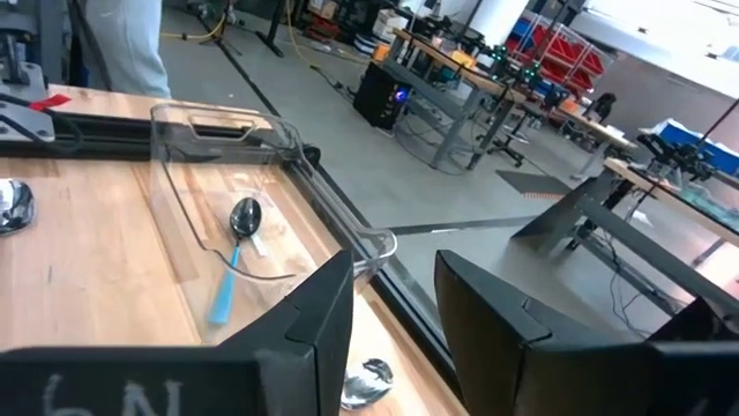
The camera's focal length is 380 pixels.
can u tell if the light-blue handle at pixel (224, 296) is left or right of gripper left
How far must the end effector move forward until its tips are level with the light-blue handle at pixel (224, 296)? Around 205 millimetres forward.
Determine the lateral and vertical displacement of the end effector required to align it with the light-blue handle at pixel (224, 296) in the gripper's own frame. Go 146 millimetres left and 150 millimetres down.
